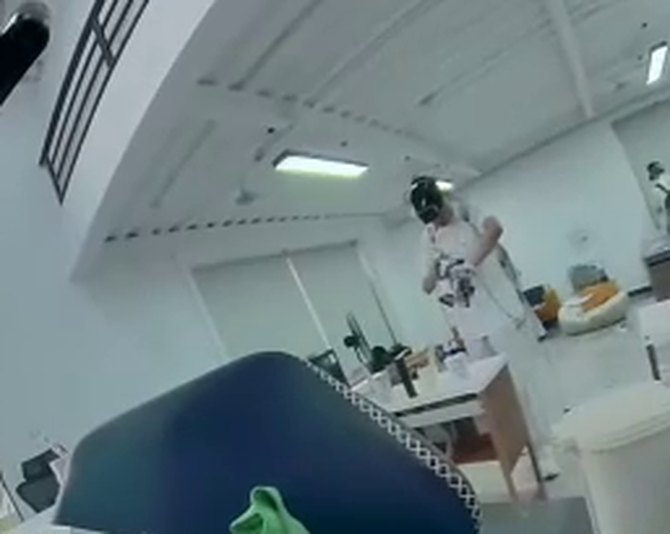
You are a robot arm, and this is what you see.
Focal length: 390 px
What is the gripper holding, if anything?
Nothing that can be seen

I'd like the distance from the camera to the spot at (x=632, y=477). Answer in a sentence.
The camera is 0.66 m from the spot at (x=632, y=477).

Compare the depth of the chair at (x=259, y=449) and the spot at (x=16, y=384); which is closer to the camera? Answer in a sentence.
The chair at (x=259, y=449) is closer.

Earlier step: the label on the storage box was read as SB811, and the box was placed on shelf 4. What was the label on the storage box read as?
SB811

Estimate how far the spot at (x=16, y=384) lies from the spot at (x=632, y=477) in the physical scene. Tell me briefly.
Somewhere around 3.76 m.

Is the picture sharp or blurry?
Somewhat blurry

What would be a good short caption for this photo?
A tilted view of a bright white room where a person in light clothing stands by a desk.

